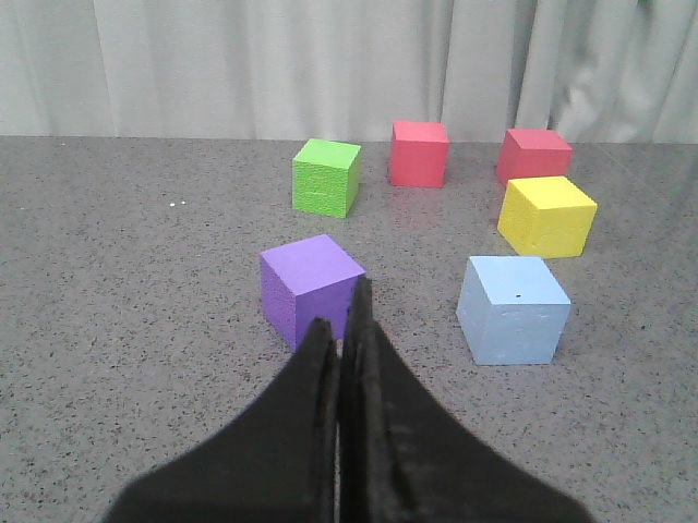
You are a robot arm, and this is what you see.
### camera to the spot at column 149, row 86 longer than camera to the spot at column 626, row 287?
yes

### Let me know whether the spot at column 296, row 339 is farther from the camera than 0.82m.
no

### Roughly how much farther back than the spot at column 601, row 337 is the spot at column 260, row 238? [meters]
0.095m

